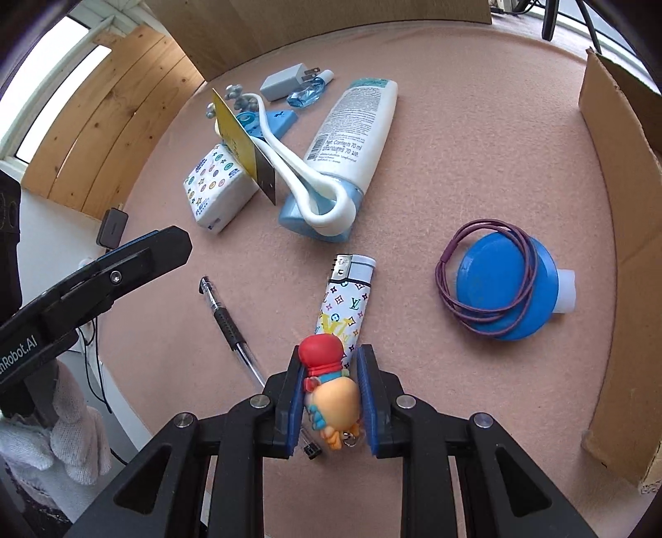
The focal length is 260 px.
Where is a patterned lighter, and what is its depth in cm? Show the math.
Pixel: (348, 288)
Edges: (322, 303), (364, 314)
Size in the image = sqrt((364 - 322)^2 + (314 - 303)^2) = 43 px
True size ≈ 2.2 cm
Depth = focal length * true size / size in the image = 260 * 2.2 / 43 = 13.3 cm
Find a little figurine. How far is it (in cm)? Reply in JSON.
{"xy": [332, 395], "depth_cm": 9.4}
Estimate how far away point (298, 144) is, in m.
0.18
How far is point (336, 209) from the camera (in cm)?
10.3
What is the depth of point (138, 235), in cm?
27.9
